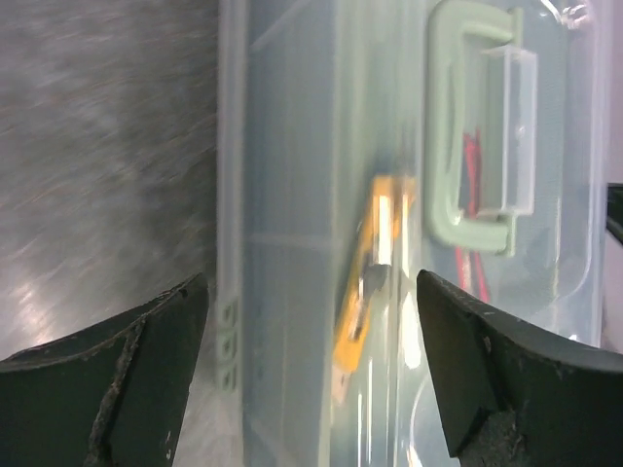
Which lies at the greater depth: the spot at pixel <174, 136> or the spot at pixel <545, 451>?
Looks like the spot at pixel <174, 136>.
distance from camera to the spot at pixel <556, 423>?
I'd say 6.4 centimetres.
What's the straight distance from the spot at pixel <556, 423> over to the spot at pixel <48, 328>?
32.0 centimetres
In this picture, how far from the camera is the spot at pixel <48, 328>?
Looks like 27.5 centimetres.
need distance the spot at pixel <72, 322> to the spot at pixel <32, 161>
I'd say 12.0 centimetres.
